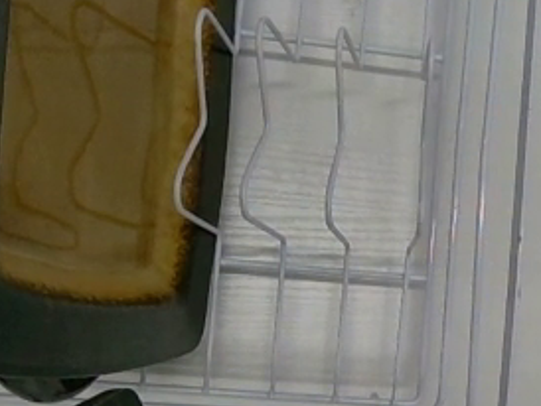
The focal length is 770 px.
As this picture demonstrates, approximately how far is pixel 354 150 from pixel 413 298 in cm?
8.2

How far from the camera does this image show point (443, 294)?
0.393 m

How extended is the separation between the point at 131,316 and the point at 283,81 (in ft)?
0.557

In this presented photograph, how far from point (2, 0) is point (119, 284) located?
112 millimetres

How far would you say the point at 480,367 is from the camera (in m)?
0.387

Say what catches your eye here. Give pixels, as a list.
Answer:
- black-amber plate (91, 129)

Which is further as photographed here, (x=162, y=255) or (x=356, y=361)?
(x=356, y=361)

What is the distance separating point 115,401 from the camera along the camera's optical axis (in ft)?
0.462

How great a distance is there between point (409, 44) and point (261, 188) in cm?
10.8

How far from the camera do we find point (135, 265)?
305 mm

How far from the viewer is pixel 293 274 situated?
394 millimetres

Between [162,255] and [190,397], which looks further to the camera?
[190,397]

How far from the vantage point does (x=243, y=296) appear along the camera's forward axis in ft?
1.289

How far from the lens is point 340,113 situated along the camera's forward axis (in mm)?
406

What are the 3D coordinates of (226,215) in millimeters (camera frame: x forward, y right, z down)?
(399, -21, 7)

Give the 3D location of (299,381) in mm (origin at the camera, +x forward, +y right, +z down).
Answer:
(387, 14, 90)

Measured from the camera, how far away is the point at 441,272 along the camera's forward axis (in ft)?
1.294

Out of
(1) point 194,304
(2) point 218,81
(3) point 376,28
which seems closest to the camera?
(1) point 194,304
